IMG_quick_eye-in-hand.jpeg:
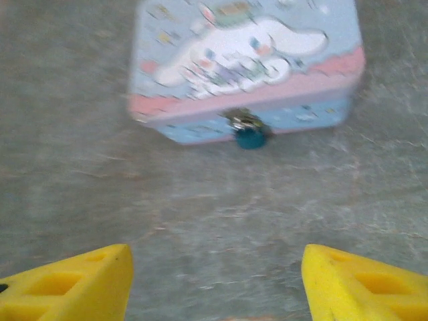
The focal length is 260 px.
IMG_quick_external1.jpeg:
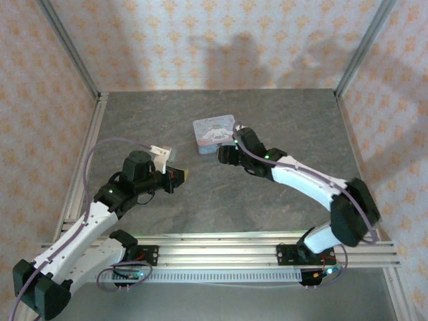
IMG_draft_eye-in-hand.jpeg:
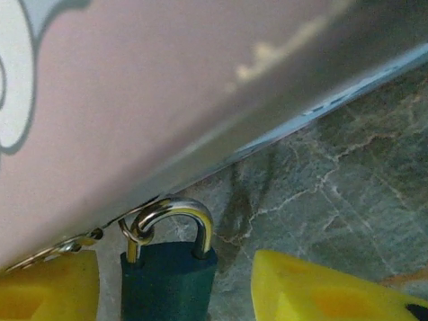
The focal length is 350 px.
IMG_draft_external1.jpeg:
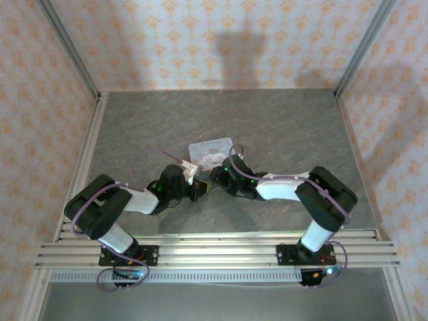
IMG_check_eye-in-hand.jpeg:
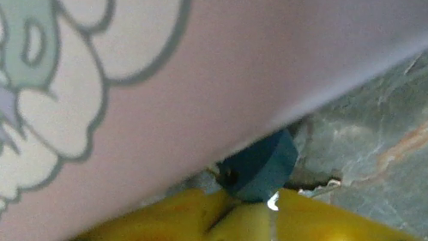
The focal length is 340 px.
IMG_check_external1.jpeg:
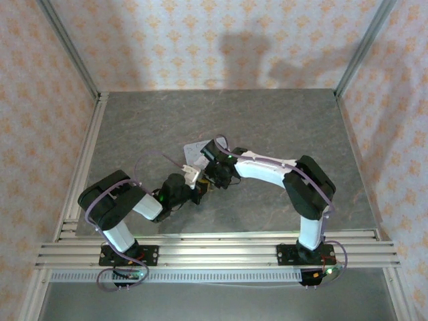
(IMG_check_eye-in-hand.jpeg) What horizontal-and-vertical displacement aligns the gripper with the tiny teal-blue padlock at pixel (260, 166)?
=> Right by 0.5 centimetres / up by 1.1 centimetres.
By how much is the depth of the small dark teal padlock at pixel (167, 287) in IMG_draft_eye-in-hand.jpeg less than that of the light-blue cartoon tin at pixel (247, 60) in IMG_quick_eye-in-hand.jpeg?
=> 9.2 centimetres.
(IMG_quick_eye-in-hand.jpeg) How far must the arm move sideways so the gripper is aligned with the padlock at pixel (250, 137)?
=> Right by 2.9 centimetres.
